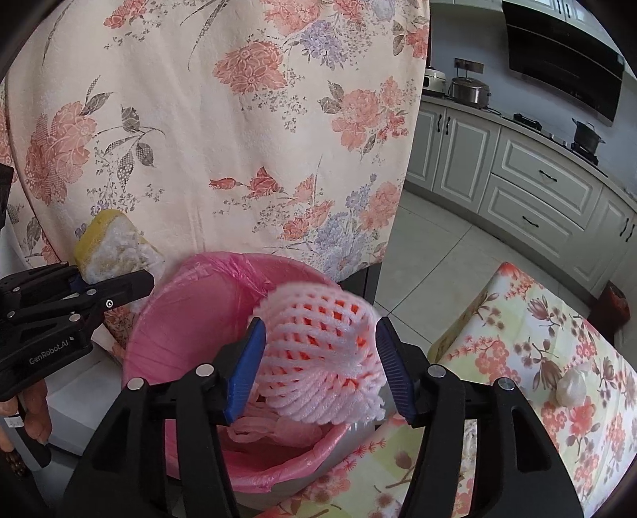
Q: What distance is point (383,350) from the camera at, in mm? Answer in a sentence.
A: I'd say 107mm.
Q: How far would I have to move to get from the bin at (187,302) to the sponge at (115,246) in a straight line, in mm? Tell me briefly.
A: Approximately 169mm.
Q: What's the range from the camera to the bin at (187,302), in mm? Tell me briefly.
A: Approximately 264mm.
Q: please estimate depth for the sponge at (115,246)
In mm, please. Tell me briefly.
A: Roughly 110mm.
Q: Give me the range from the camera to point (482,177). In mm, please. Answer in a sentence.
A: I'd say 1239mm.
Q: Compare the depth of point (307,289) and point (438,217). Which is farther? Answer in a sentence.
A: Point (438,217) is further.
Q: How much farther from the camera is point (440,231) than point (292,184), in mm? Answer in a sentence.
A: Point (440,231) is farther by 1099mm.
